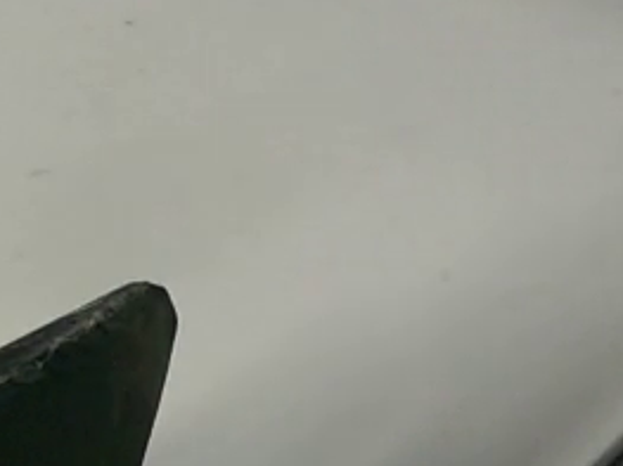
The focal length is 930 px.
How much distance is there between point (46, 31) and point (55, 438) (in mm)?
319

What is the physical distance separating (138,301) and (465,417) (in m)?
0.290

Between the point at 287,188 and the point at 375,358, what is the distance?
84mm

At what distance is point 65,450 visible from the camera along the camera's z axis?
4.68 inches

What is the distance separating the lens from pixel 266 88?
1.393 feet

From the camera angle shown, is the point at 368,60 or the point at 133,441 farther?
the point at 368,60

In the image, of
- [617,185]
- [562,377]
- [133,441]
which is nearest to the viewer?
[133,441]

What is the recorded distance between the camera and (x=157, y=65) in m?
0.415

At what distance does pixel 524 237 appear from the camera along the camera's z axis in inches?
17.26

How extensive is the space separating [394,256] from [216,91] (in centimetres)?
10.7

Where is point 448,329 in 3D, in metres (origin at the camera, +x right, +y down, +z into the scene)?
(0.063, 0.044, 0.418)

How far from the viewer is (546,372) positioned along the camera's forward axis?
1.393 feet

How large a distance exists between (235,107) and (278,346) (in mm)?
107

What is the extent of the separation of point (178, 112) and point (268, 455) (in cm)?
15.0

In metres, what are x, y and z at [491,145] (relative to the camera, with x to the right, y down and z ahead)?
(0.088, -0.043, 0.446)

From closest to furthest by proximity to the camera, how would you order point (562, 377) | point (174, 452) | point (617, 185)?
point (174, 452)
point (562, 377)
point (617, 185)

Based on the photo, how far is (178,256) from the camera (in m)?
0.396

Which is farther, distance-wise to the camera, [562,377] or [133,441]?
[562,377]

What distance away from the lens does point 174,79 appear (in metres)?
0.415

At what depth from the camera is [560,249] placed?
44.2 centimetres

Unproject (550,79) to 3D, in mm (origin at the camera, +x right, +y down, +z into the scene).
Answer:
(123, -79, 465)

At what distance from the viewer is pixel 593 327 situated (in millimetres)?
436
